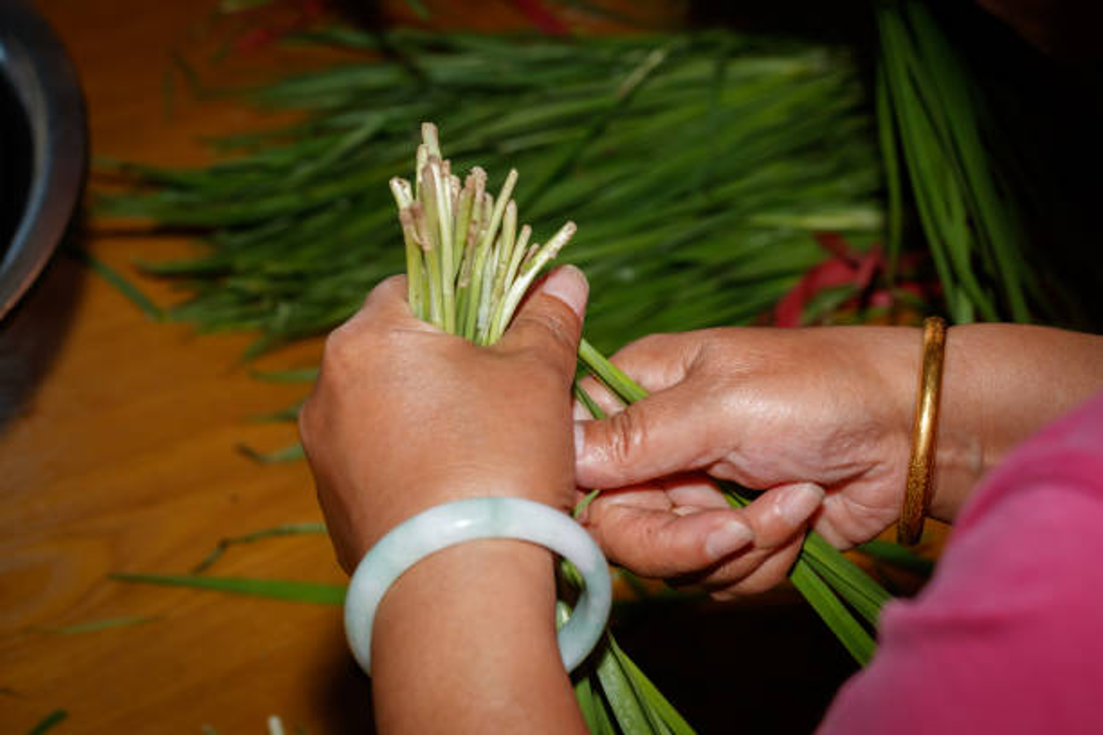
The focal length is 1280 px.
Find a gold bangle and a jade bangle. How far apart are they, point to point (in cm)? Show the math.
Gold bangle: at (923, 433), depth ≈ 38.4 cm
Jade bangle: at (474, 528), depth ≈ 31.0 cm
Gap across the image ≈ 13.2 cm
Depth gap = 38.4 − 31.0 = 7.4 cm
Distance = √(gap across the image² + depth gap²) = √(13.2² + 7.4²) = 15.1 cm
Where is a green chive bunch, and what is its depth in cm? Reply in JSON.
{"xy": [465, 245], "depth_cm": 39.2}
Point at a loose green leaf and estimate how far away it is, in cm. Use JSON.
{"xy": [247, 586], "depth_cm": 46.6}
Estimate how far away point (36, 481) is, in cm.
51.4
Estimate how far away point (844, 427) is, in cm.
39.6
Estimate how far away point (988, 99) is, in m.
0.533
